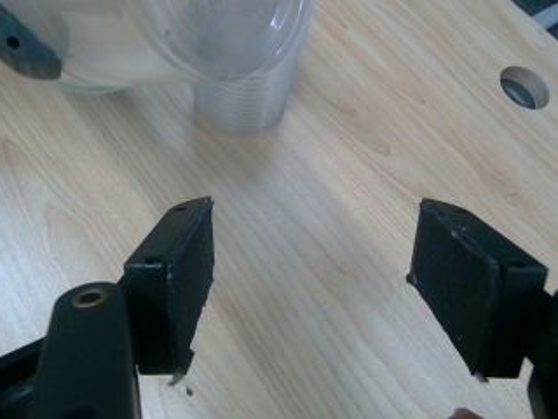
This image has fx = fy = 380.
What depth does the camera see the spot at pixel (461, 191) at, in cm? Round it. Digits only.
29
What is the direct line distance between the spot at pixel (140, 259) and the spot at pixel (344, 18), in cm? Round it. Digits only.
34
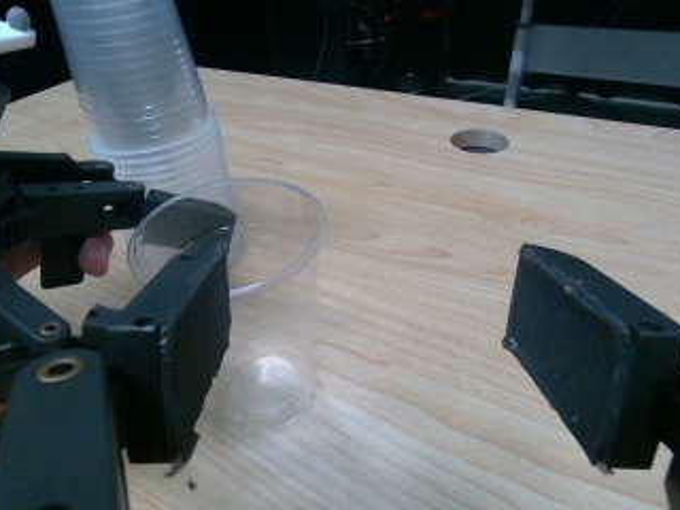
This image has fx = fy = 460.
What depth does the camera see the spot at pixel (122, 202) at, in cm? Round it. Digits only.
20
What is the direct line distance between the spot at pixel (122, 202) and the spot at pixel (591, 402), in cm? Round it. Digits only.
19
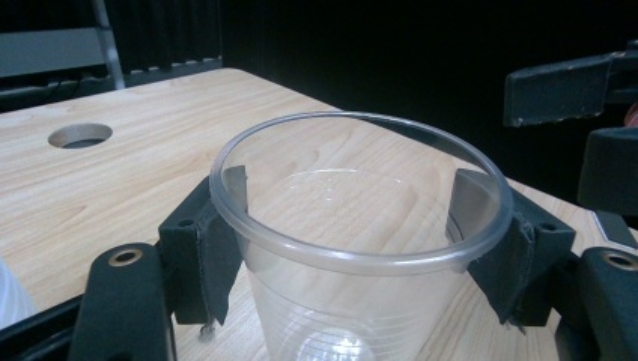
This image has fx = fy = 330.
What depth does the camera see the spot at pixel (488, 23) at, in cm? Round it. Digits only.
68
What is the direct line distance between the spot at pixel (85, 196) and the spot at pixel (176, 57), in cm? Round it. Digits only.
223
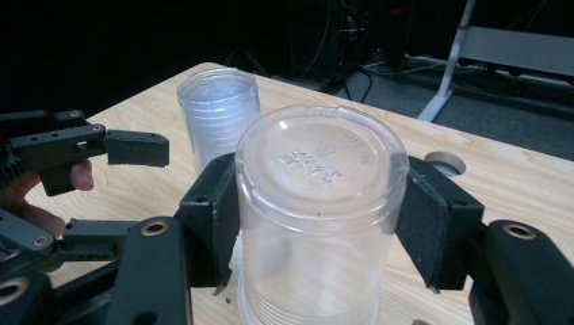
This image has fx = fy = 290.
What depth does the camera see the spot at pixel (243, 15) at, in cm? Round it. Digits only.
149
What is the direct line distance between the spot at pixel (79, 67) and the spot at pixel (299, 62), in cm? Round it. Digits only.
102
